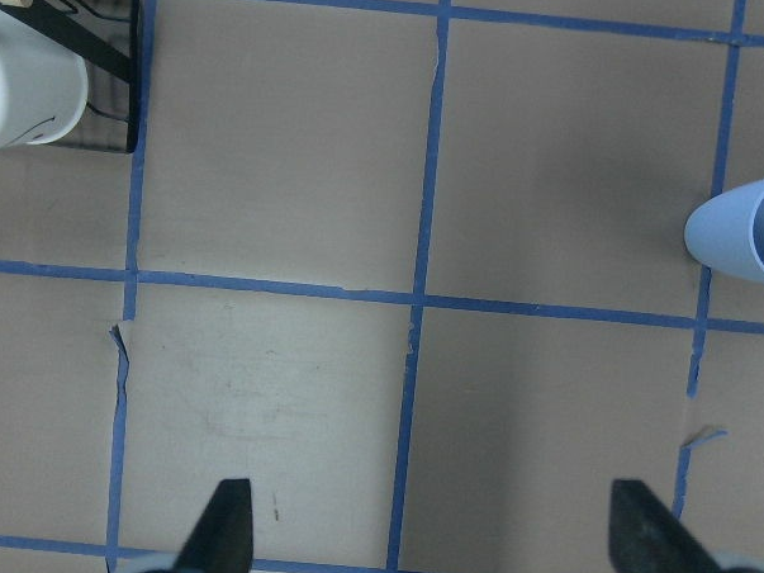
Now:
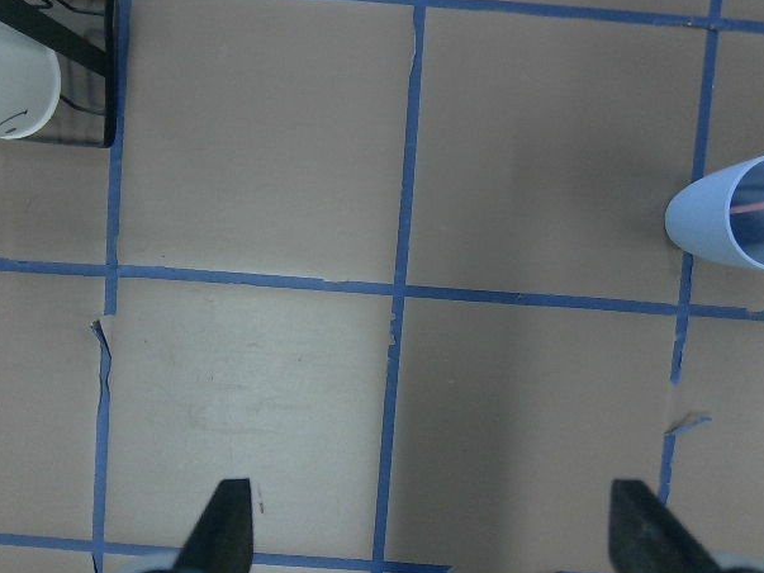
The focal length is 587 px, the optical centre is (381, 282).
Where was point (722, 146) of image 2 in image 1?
[743, 161]
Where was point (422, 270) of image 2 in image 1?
[441, 280]
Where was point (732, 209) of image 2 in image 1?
[756, 226]
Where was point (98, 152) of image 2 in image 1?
[119, 158]
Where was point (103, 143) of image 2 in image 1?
[125, 149]
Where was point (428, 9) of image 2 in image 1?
[452, 20]
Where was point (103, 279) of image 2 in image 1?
[122, 284]
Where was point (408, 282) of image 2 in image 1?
[427, 291]
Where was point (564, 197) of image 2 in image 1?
[584, 209]
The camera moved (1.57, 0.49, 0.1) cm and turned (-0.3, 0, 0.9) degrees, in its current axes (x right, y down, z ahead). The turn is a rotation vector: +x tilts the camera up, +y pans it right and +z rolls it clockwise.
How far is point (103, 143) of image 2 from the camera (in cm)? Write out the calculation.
Same point in image 1: (125, 149)
Lens distortion: small
Corrected for the turn = (125, 149) rotated by (0.3, 0, -0.9) degrees = (123, 150)
Parallax in x = 123 − 103 = 20 px
Pixels from centre = 123 − 381 = -258 px
Depth = (focal length × move right − pixels from centre × move ahead) ÷ parallax = (587 × 1.57 − (-258) × 0.1) ÷ 20 = (921.59 − (-25.8)) ÷ 20 = 947.39 ÷ 20 = 47.4 cm
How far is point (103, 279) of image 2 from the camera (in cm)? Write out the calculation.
Same point in image 1: (122, 284)
Lens distortion: small
Corrected for the turn = (122, 284) rotated by (0.3, 0, -0.9) degrees = (122, 285)
Parallax in x = 122 − 103 = 19 px
Pixels from centre = 122 − 381 = -259 px
Depth = (focal length × move right − pixels from centre × move ahead) ÷ parallax = (587 × 1.57 − (-259) × 0.1) ÷ 19 = (921.59 − (-25.9)) ÷ 19 = 947.49 ÷ 19 = 49.9 cm
